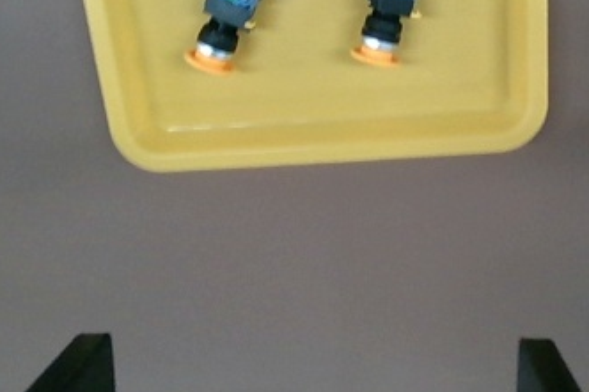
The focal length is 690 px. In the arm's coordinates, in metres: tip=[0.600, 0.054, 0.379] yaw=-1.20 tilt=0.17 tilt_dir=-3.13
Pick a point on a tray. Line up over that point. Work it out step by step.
Tray: at (134, 118)
Going straight down, the gripper lands at: (375, 56)
Offset right in the picture ≈ -0.188 m
Offset up in the picture ≈ -0.049 m
Picture right, in the arm's axes = (cos(yaw), sin(yaw)) = (cos(-1.20), sin(-1.20)) = (0.362, -0.932)
Picture up, in the arm's axes = (-sin(yaw), cos(yaw)) = (0.932, 0.362)
Move = offset right · picture right + offset up · picture up = -0.188 · (0.362, -0.932) + (-0.049) · (0.932, 0.362) = (-0.114, 0.157) m
Target = tip + move = (0.600, 0.054) + (-0.114, 0.157) = (0.486, 0.211) m
Length of the move = √((-0.114)² + 0.157²) = 0.194 m
Lined up before the move (within 0.02 m)? 0.194 ≥ 0.02, so no
